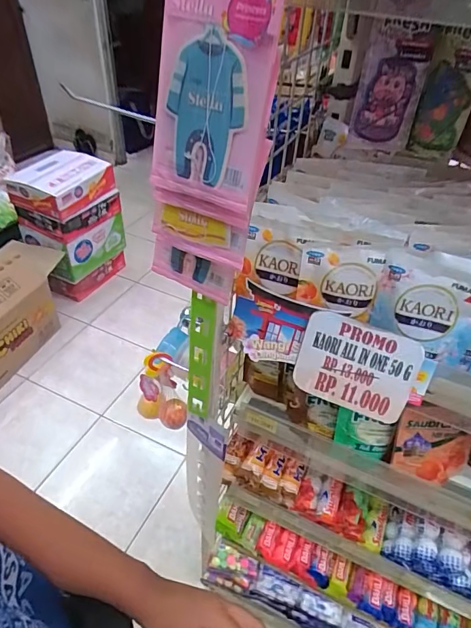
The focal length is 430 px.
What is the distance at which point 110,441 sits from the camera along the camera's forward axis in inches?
70.18

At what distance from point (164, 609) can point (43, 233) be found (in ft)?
7.65

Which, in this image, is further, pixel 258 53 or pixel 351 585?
pixel 351 585

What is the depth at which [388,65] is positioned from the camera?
593 millimetres

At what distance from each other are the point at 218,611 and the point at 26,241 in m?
2.48

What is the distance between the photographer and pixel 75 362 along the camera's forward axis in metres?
2.20

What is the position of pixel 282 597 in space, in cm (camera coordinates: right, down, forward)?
(12.0, 73.4, 107.1)

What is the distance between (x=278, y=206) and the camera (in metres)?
0.53

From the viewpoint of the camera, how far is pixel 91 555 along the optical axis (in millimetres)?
431

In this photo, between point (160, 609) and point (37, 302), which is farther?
point (37, 302)

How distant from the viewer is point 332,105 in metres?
0.70

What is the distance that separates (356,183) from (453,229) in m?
0.15

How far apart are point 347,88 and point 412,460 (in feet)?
1.88

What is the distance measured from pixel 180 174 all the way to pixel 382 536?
0.77m

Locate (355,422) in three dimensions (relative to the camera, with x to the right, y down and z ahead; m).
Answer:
(0.174, 0.158, 0.612)

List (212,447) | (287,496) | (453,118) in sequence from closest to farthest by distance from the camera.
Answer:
(453,118)
(212,447)
(287,496)

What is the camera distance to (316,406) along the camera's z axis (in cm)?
62.3

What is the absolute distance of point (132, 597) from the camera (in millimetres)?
421

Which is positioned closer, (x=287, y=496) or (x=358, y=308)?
(x=358, y=308)

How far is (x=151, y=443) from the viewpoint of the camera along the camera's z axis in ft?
5.80

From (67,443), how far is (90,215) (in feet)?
4.29

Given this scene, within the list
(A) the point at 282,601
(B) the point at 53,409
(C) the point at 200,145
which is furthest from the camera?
(B) the point at 53,409

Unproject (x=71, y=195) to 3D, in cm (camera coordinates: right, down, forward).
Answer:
(-87.9, -62.7, 231.6)
